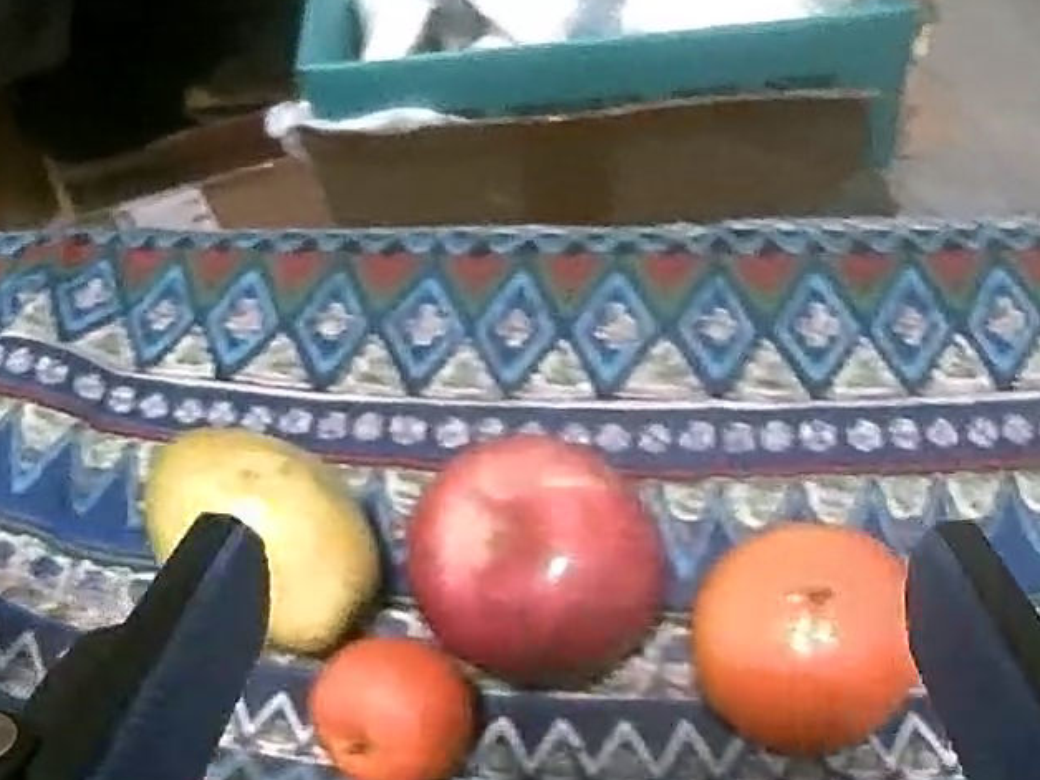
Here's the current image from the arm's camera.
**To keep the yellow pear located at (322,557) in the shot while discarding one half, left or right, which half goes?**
right

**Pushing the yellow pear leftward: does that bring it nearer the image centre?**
no

